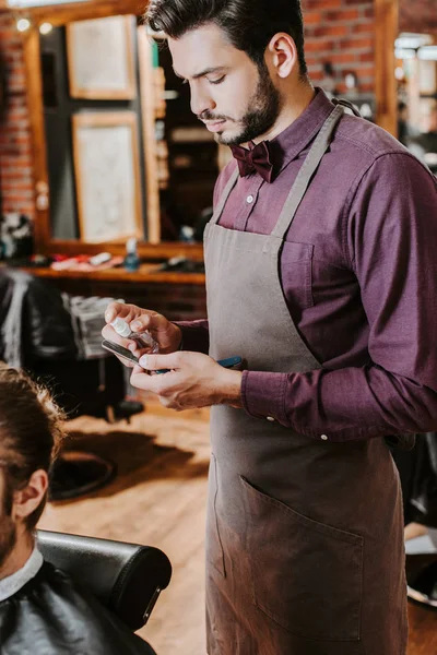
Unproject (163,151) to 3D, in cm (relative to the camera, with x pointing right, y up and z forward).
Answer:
(-40, 129, 559)

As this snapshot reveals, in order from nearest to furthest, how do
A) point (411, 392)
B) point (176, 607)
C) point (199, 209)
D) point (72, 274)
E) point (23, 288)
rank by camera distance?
point (411, 392), point (176, 607), point (23, 288), point (72, 274), point (199, 209)

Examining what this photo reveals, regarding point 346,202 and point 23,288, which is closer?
point 346,202

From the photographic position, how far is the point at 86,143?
17.4 feet

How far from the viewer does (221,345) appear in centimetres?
151

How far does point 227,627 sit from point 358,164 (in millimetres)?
997

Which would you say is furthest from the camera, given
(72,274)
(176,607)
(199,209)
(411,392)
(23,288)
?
(199,209)

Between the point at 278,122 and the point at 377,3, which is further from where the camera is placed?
the point at 377,3

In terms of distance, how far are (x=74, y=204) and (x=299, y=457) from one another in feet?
13.6

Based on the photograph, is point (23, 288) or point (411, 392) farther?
point (23, 288)

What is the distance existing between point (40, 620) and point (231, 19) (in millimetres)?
1086

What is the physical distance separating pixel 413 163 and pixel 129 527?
2514mm

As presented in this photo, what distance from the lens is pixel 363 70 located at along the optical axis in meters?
4.18

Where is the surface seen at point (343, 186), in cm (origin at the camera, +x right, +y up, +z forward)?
(21, 24, 128)

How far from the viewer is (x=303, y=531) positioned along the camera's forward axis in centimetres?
143

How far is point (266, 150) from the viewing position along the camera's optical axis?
1.39 meters

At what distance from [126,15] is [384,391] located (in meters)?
4.33

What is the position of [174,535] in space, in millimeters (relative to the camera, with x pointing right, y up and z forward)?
(-192, -901, 3299)

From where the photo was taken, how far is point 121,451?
14.1 ft

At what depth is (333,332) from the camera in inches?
53.1

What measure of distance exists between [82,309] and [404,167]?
260cm

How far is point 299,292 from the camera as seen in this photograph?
4.41 feet

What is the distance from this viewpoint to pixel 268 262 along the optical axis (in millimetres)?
1368
